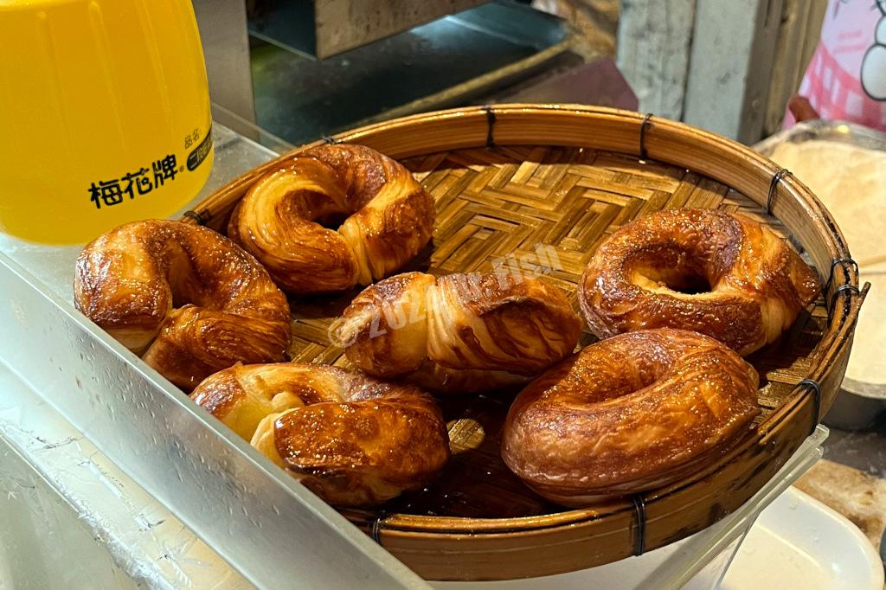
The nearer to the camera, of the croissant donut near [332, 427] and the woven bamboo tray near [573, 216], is the croissant donut.
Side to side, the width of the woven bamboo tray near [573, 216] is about 0.309 m.
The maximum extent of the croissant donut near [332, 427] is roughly 0.093 m.
